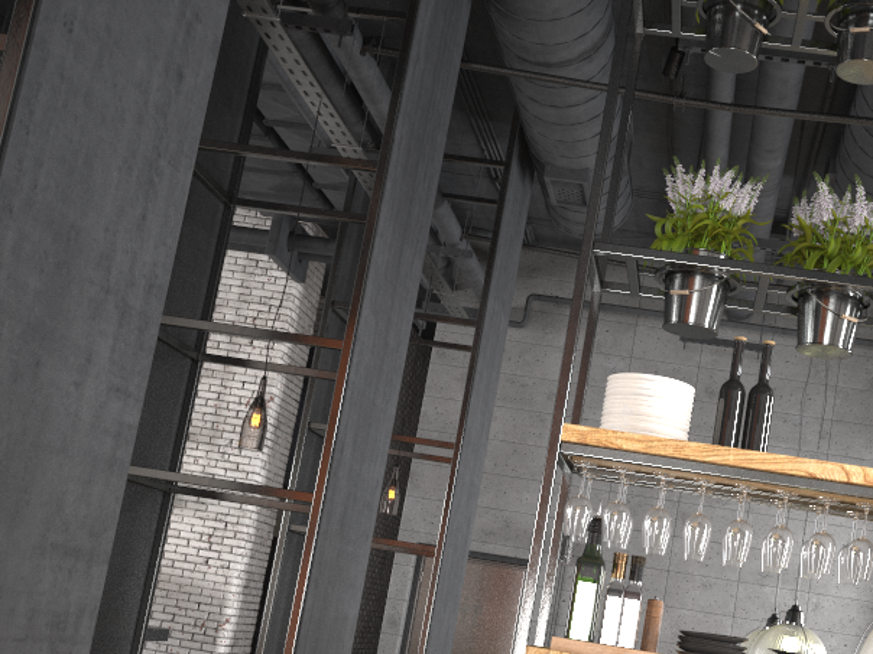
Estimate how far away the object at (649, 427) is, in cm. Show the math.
Edge pixels: (600, 422), (688, 431)
Real size ≈ 33.2 cm
Size in the image = √((688 - 600)² + (431 - 422)²) = 88 px
Focal length ≈ 1280 px
Depth = focal length × real size / size in the image = 1280 × 33.2 / 88 = 482.9 cm
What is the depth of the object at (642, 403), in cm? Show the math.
Edge pixels: (603, 404), (692, 402)
Real size ≈ 33.6 cm
Size in the image = √((692 - 603)² + (404 - 402)²) = 89 px
Depth = focal length × real size / size in the image = 1280 × 33.6 / 89 = 483.2 cm
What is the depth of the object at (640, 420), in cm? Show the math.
Edge pixels: (600, 421), (690, 423)
Real size ≈ 33.6 cm
Size in the image = √((690 - 600)² + (423 - 421)²) = 90 px
Depth = focal length × real size / size in the image = 1280 × 33.6 / 90 = 477.9 cm
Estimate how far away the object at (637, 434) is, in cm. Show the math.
Edge pixels: (605, 430), (669, 437)
Real size ≈ 24.3 cm
Size in the image = √((669 - 605)² + (437 - 430)²) = 64 px
Depth = focal length × real size / size in the image = 1280 × 24.3 / 64 = 486.0 cm
